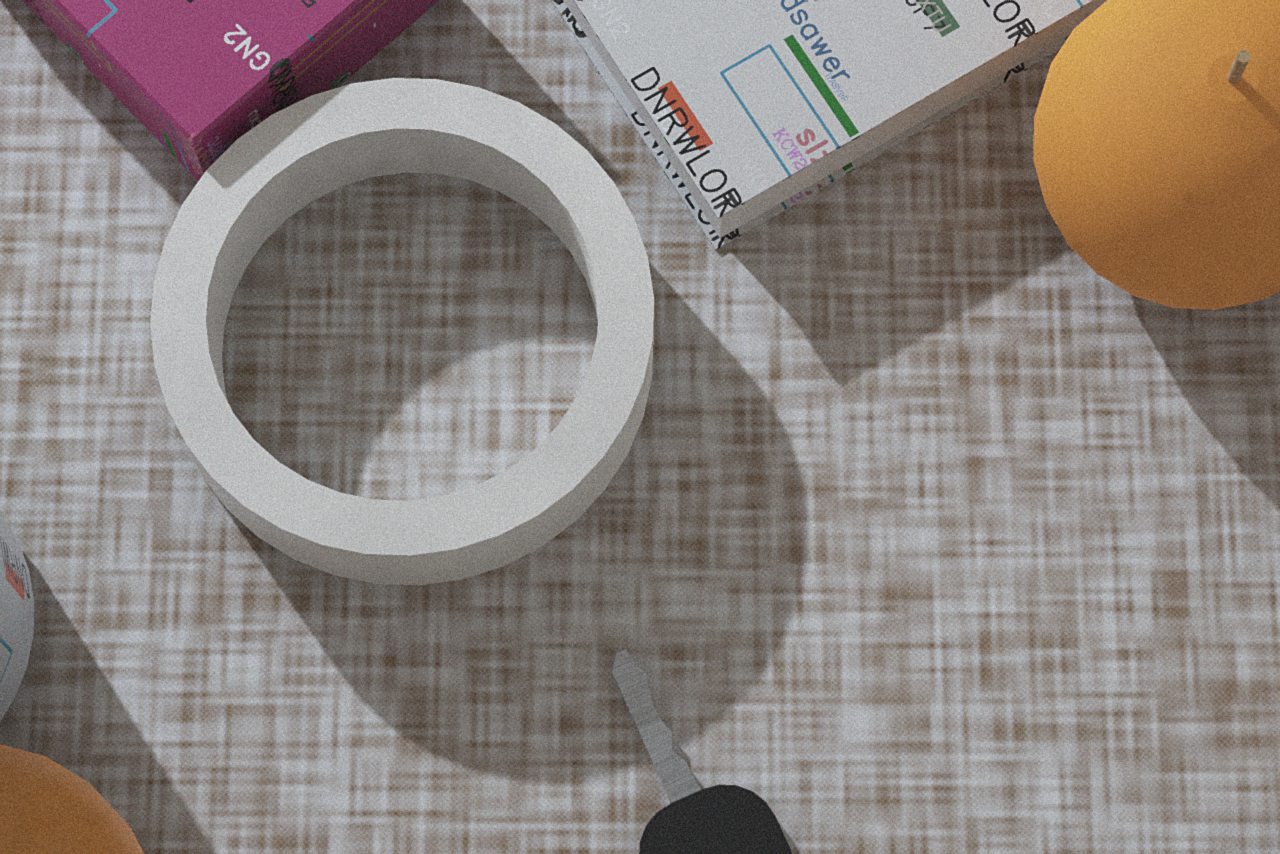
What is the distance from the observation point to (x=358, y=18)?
2.039 ft

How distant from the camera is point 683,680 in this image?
60.7 cm

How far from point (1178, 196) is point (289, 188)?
0.175 metres

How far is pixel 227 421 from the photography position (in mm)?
596

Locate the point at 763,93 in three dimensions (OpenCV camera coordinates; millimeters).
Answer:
(25, -66, 621)

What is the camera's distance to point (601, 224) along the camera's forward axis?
0.608 metres

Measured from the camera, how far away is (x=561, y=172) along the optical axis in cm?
61.1

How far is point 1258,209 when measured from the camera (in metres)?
0.578

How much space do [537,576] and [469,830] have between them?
52 millimetres

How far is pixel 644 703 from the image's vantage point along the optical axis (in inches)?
23.71

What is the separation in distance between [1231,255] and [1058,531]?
0.222 ft

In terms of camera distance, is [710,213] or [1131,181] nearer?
[1131,181]

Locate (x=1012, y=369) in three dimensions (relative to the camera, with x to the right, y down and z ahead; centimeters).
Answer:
(7.5, -1.2, 62.5)

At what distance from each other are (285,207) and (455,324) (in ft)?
0.137

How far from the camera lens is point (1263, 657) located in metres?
0.608

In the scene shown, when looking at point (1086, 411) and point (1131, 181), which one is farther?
point (1086, 411)

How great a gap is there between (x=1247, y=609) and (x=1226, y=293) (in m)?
0.064

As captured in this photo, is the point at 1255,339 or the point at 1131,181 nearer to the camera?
the point at 1131,181

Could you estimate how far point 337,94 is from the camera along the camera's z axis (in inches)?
24.23

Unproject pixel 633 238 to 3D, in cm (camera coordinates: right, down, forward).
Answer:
(-0.1, -3.7, 60.7)

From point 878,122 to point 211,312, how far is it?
137 mm
